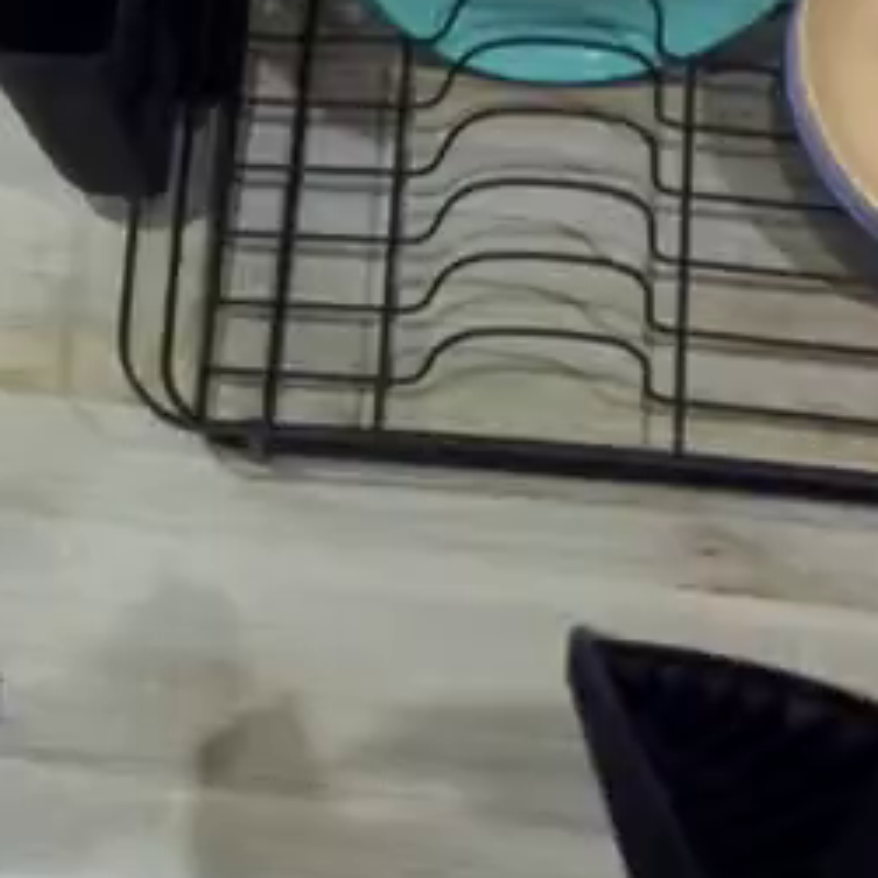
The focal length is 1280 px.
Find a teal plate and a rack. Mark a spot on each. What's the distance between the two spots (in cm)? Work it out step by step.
Teal plate: at (533, 26), depth ≈ 49.1 cm
Rack: at (484, 274), depth ≈ 49.4 cm
Gap in the image plane ≈ 9.7 cm
Depth gap = 49.4 - 49.1 = 0.3 cm
Straight-line distance = √(gap in the image plane² + depth gap²) = √(9.7² + 0.3²) = 9.7 cm
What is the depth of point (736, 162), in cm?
50.0
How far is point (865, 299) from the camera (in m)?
0.488
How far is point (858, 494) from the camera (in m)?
0.473
